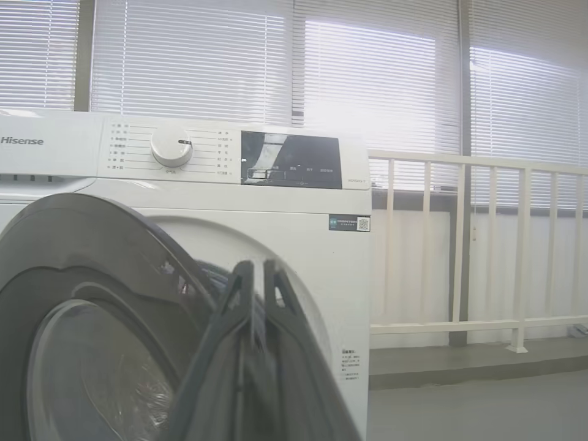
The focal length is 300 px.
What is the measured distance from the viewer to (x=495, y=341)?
170.0 cm

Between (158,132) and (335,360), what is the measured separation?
0.407m

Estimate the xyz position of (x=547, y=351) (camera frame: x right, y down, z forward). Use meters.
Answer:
(1.307, 0.677, 1.572)

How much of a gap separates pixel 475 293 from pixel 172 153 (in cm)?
178.8

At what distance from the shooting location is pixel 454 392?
4.208 feet

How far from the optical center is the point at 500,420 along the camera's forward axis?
1.085m

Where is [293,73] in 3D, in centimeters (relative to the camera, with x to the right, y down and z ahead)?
(-0.6, -72.1, 151.4)

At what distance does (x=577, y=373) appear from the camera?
147.0 cm

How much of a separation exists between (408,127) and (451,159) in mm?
307

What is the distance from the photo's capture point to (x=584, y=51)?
75.41 inches

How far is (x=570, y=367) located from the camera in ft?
4.919

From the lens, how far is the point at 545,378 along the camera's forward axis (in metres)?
1.415

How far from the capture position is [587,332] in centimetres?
174.2

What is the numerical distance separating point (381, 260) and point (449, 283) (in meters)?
0.428

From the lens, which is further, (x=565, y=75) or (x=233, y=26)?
(x=565, y=75)

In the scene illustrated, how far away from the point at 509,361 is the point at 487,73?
1.527m

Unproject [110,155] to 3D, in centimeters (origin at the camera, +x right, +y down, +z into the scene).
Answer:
(-24.5, -8.8, 38.5)

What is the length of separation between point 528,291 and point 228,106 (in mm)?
1791

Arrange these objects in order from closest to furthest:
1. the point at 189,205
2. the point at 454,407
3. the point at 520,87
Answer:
the point at 189,205, the point at 454,407, the point at 520,87

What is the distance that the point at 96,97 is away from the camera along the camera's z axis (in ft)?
4.284

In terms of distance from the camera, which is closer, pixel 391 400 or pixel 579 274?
pixel 391 400

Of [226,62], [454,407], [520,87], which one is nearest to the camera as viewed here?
[454,407]
